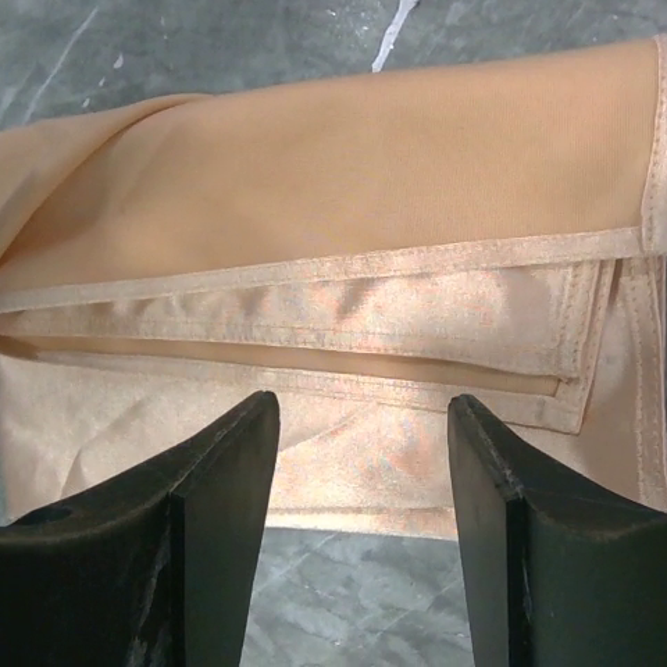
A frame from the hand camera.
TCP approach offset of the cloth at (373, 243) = 6.3 cm.
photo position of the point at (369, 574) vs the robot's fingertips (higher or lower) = Lower.
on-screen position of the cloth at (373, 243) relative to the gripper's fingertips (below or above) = Above.
